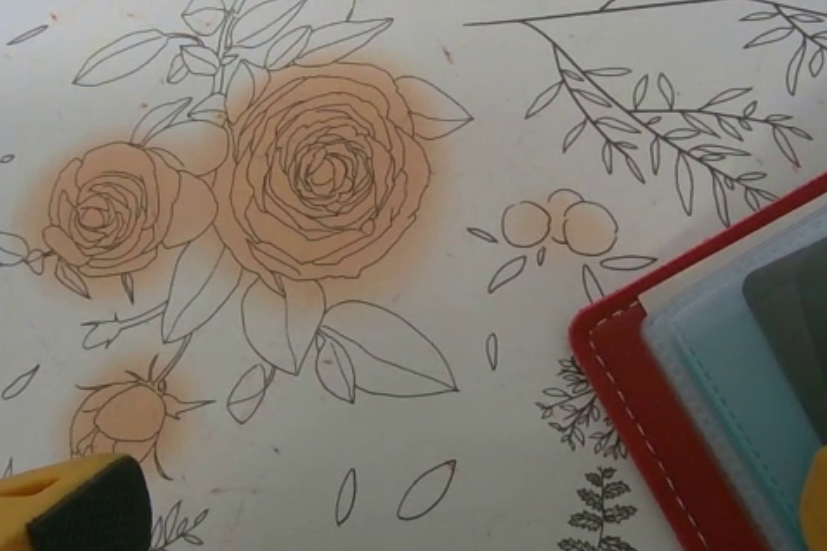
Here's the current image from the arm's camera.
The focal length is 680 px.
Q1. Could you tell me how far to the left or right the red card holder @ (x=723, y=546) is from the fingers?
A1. 1.5 in to the right

